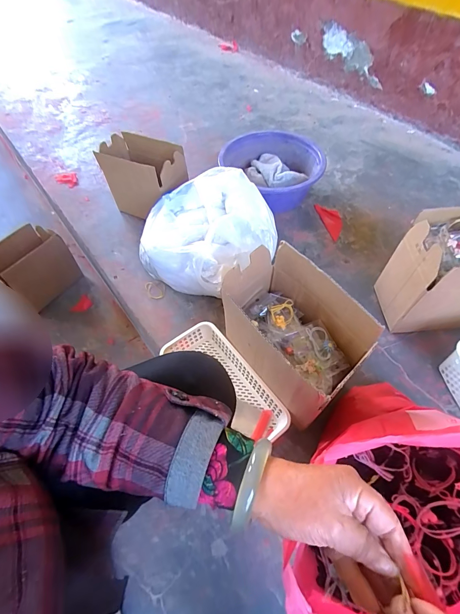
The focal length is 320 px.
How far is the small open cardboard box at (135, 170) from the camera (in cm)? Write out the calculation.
Edges: (98, 166), (186, 166)
Actual size ~ 23.6 cm
Size in the image = 186 - 98 = 88 px
Distance = focal length * actual size / size in the image = 320 * 23.6 / 88 = 85.8 cm
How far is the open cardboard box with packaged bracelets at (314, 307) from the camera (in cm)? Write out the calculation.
Edges: (230, 270), (345, 384)
Actual size ~ 27.9 cm
Size in the image = sqrt((345 - 230)**2 + (384 - 270)**2) = 162 px
Distance = focal length * actual size / size in the image = 320 * 27.9 / 162 = 55.1 cm
